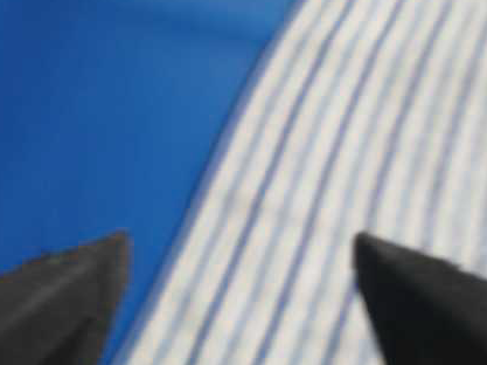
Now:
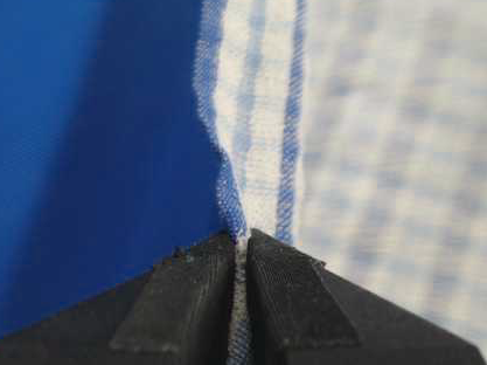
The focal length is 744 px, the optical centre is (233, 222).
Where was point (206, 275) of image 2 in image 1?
on the gripper
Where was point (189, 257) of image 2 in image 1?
on the gripper
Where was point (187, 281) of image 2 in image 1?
on the gripper
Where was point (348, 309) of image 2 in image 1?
on the gripper
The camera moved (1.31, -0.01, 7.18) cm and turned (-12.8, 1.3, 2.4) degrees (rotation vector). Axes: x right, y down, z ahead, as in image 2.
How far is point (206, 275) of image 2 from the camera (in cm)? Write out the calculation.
Same point in image 1: it moves with the camera, so can't triangulate
Estimated depth ≈ 12.0 cm
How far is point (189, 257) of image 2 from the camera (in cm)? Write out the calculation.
Same point in image 1: it moves with the camera, so can't triangulate
Estimated depth ≈ 13.0 cm
